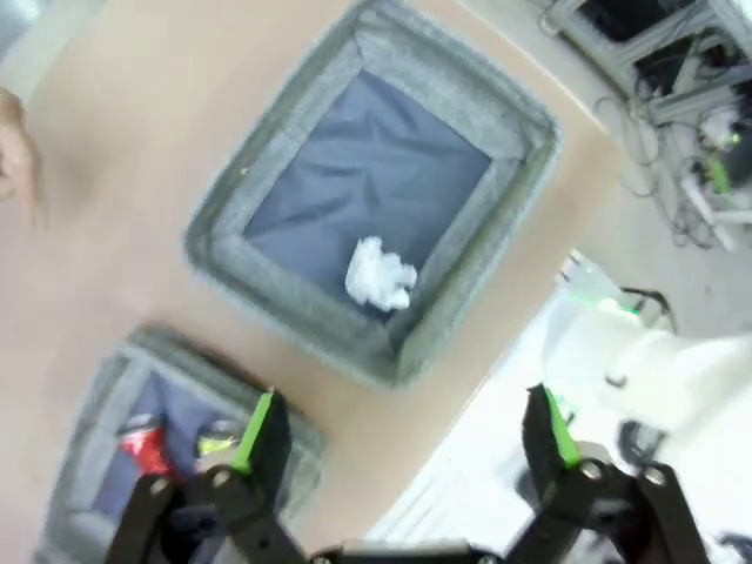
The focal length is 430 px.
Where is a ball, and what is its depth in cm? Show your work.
Pixel: (378, 274)
Endpoints: (349, 264), (415, 284)
Apparent span = √((415 - 349)² + (284 - 264)²) = 69 px
Physical span ≈ 6.5 cm
Depth = focal length · physical span / apparent span = 430 · 6.5 / 69 = 40.5 cm
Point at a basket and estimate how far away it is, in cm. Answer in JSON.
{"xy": [517, 116], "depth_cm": 37.3}
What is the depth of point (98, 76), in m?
0.337
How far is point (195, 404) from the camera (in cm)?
37.9
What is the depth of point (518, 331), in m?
0.436
